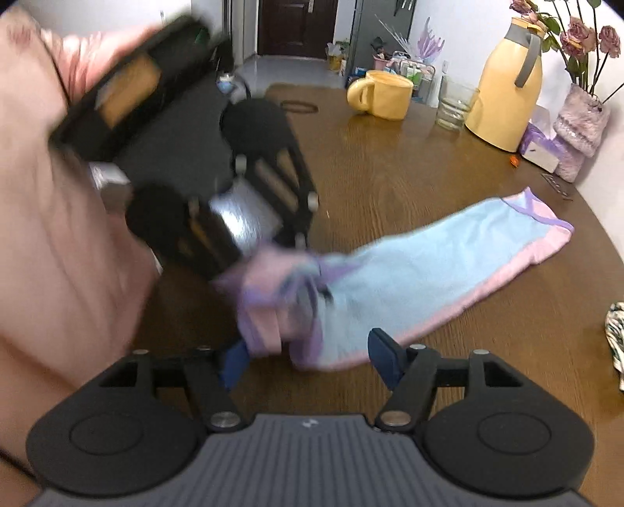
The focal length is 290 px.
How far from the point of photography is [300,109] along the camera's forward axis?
20.08 inches

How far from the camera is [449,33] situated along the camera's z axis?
119.2 centimetres

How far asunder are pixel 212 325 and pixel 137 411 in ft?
0.597

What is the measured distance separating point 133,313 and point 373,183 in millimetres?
315

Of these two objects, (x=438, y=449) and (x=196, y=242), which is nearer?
(x=438, y=449)

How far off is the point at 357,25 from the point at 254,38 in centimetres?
216.1

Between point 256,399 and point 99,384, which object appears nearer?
point 99,384

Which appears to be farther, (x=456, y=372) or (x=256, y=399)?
(x=256, y=399)

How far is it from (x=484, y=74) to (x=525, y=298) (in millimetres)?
500

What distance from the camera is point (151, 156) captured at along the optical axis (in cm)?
15.1

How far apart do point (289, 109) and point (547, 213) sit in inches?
20.29

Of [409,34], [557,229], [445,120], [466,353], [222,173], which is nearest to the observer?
[222,173]

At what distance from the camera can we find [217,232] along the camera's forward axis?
0.184m

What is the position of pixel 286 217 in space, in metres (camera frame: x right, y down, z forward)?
(-0.017, -0.031, 0.192)

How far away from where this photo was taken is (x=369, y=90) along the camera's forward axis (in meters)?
0.472

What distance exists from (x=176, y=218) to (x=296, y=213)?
8.2 centimetres

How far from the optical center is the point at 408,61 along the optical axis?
4.804 ft

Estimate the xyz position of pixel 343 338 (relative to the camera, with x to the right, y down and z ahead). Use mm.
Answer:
(25, 59, 226)

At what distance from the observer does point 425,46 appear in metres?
1.523

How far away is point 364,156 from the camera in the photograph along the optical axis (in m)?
0.407

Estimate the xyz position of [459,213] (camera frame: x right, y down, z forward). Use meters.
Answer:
(0.186, -0.064, 0.331)

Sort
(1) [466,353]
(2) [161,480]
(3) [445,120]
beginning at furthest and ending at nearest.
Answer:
(3) [445,120] → (1) [466,353] → (2) [161,480]

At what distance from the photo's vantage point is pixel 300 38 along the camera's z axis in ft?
10.330
